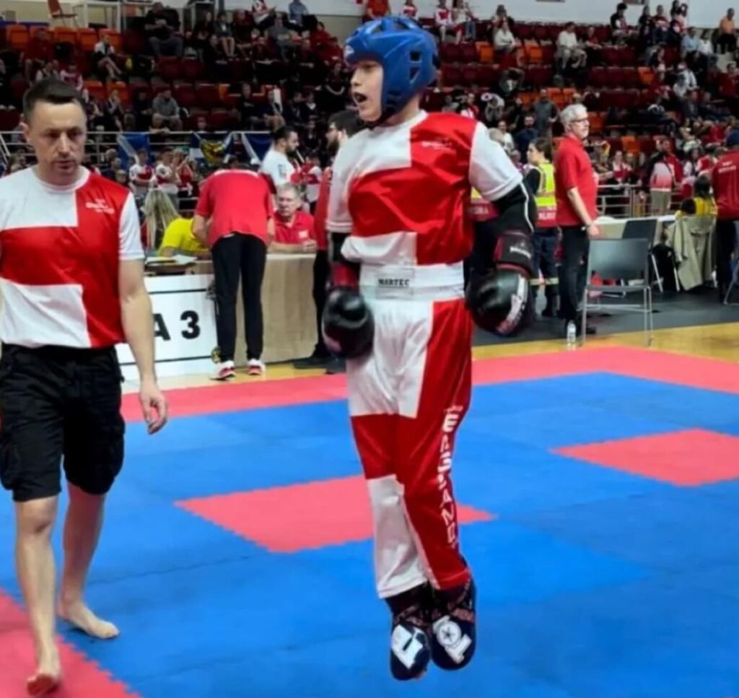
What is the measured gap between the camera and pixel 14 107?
16.9m

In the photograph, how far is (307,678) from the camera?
357 centimetres

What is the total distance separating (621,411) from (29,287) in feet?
16.3

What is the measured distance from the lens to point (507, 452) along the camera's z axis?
6.55 m

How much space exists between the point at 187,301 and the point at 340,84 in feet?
37.8

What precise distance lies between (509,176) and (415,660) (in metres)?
1.39

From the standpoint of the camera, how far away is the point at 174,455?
21.6 ft

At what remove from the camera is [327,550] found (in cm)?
489

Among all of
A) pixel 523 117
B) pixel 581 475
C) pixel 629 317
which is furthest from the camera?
pixel 523 117

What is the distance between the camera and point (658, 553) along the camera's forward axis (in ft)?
15.7

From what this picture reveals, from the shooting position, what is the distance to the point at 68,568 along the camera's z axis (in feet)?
13.1

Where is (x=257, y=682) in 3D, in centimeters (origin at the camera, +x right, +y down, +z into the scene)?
(-34, 102, 355)

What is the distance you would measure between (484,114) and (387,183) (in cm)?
1720

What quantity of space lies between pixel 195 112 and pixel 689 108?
10.4m

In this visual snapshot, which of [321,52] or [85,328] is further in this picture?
[321,52]

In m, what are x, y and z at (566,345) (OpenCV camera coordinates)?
(1.75, -0.03, 10.27)

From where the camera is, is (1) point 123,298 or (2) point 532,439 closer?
(1) point 123,298

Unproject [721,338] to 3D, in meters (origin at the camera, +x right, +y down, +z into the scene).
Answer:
(3.25, -0.10, 10.69)

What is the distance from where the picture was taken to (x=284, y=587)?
14.5ft

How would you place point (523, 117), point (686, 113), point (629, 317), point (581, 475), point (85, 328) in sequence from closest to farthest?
point (85, 328) < point (581, 475) < point (629, 317) < point (523, 117) < point (686, 113)

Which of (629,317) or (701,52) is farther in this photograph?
(701,52)

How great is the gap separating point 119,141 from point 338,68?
5.46 meters

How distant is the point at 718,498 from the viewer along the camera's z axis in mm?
5637
